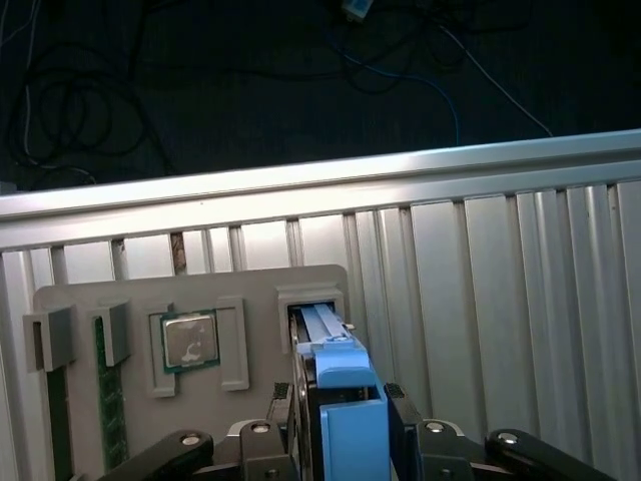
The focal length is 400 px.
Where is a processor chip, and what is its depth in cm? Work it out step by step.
Pixel: (190, 343)
Edges: (187, 314), (192, 368)
Size in the image = √((192 − 187)² + (368 − 314)²) = 54 px
Physical size ≈ 3.6 cm
Distance from the camera = focal length × physical size / size in the image = 400 × 3.6 / 54 = 26.7 cm
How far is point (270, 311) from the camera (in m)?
0.267
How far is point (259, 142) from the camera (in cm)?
112.9
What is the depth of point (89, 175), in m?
1.097
